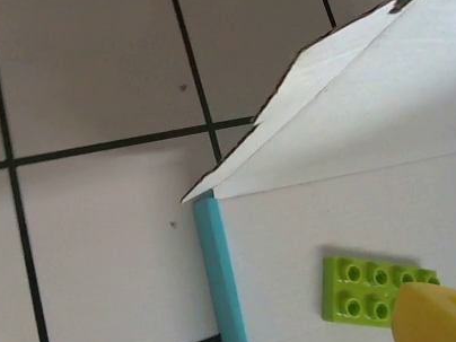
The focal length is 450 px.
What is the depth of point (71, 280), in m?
0.196
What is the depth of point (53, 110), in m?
0.213
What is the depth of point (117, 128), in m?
0.220
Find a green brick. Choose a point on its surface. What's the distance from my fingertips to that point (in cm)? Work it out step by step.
Where the fingertips would meet: pixel (187, 305), depth: about 9.4 cm
Green brick: pixel (359, 287), depth: about 22.5 cm
Forward = object depth - fingertip depth = 22.5 - 9.4 = 13.1 cm
Right of the fingertips: about 8.9 cm
Down from the fingertips: about 3.9 cm
Total distance = sqrt(forward^2 + right^2 + down^2) = sqrt(13.1^2 + 8.9^2 + 3.9^2) = 16.3 cm
